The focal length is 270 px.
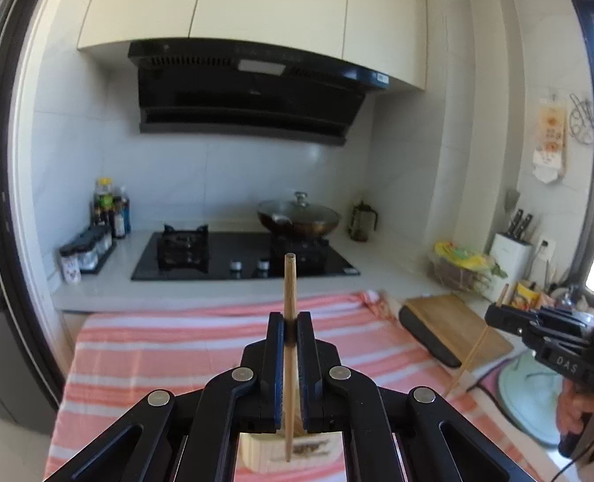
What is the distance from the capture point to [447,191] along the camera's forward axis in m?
0.92

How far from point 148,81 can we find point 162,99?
0.10 m

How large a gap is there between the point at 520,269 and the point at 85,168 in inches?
64.63

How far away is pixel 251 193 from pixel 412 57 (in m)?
0.91

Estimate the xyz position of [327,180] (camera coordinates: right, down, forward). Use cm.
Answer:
(14.9, -29.4, 129.2)

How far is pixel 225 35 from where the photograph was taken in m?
0.62

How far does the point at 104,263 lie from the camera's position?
0.73 m

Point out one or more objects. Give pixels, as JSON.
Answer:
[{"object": "chopstick", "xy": [290, 294]}]

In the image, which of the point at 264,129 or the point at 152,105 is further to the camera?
the point at 264,129

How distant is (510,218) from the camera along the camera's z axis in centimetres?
84.1

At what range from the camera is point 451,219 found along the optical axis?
976mm

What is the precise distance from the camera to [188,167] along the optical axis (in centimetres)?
107.5

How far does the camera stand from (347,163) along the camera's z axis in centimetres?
129.1

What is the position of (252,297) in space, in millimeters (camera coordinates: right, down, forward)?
(-119, 150, 709)

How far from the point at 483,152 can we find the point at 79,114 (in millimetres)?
1471

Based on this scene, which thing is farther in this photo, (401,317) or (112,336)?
(401,317)

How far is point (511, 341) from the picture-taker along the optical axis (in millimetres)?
601

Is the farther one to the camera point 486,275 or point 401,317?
point 486,275
